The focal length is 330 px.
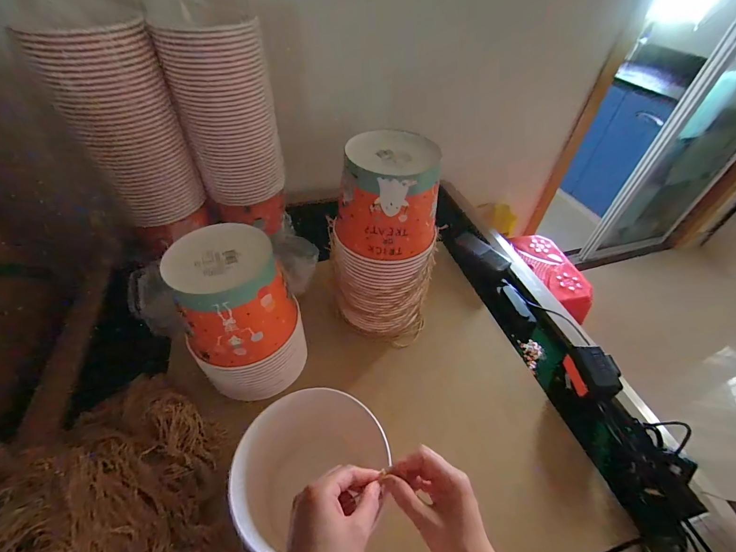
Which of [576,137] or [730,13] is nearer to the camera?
[576,137]

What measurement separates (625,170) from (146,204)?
2633 mm

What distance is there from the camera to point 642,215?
6.818ft

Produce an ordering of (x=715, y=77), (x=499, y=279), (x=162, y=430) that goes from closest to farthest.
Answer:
(x=162, y=430) → (x=499, y=279) → (x=715, y=77)

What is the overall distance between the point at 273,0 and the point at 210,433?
4.570 feet

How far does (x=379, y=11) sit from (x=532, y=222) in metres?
1.014

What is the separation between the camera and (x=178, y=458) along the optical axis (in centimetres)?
41.6

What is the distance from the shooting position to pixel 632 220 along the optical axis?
2114 mm

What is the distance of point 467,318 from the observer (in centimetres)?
64.5

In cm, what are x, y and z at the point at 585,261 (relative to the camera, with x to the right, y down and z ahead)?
(129.8, -8.4, 195.0)

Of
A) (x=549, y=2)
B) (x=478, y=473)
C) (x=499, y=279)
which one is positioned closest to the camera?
(x=478, y=473)

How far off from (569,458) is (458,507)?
0.284 m

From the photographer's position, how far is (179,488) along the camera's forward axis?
0.390 m

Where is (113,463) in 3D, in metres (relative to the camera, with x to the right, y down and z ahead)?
(-0.297, 0.219, 0.382)

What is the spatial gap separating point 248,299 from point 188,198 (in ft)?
1.167

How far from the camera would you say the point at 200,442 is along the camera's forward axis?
0.448 meters

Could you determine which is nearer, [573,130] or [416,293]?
[416,293]

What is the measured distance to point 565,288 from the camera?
0.942m

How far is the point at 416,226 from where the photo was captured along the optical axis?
454 millimetres

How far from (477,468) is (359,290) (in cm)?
33.8

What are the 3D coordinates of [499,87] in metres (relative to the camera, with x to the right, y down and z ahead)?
(0.462, -0.664, 1.152)

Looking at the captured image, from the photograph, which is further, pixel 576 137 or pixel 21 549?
pixel 576 137

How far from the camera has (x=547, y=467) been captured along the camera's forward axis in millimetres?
487
